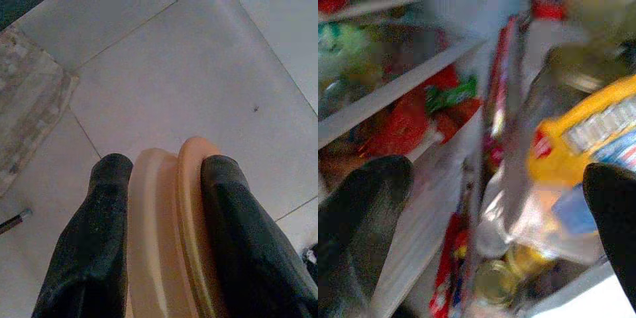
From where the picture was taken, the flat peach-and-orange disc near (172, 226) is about 8 centimeters away.
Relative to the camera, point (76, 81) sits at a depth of 67 centimeters.
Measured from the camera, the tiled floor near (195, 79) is 67 centimeters away.
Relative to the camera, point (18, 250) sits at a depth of 68 centimeters.
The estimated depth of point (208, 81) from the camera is 67 centimeters.
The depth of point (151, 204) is 8 centimeters.
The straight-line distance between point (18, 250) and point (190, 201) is 74 centimeters.
